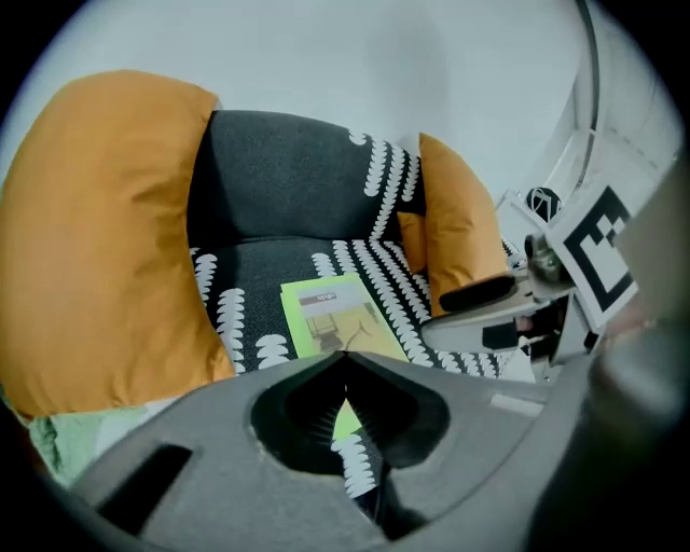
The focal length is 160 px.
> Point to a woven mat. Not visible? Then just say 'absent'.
absent
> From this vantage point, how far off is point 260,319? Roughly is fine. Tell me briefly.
Around 24 cm.
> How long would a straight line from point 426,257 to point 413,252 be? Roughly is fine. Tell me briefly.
About 4 cm, straight-line.
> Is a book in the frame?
Yes.
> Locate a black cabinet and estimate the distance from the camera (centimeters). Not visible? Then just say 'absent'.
absent
